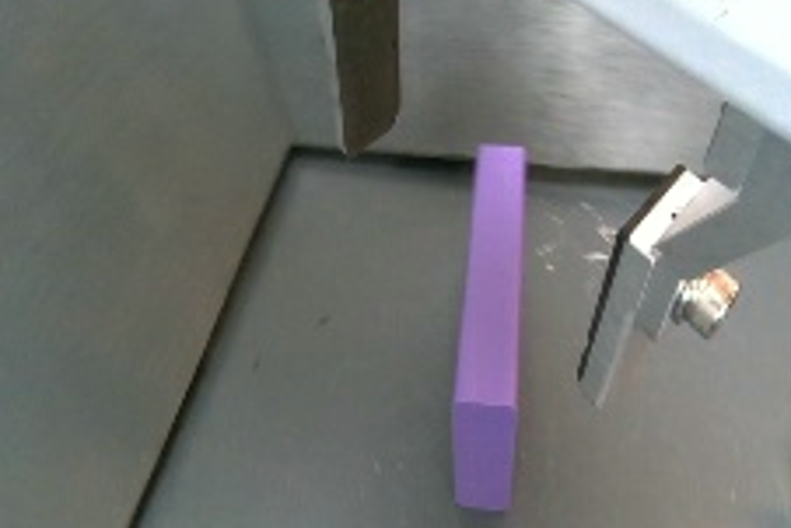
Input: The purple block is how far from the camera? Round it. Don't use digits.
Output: Seven inches.
